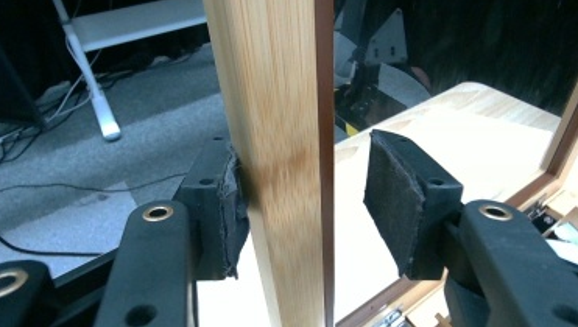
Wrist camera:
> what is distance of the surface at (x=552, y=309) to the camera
~0.049 m
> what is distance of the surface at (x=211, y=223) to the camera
~0.081 m
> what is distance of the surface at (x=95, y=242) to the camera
~1.082 m
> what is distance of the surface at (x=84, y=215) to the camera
~1.158 m
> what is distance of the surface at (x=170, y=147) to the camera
~1.431 m
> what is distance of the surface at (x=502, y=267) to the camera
~0.057 m
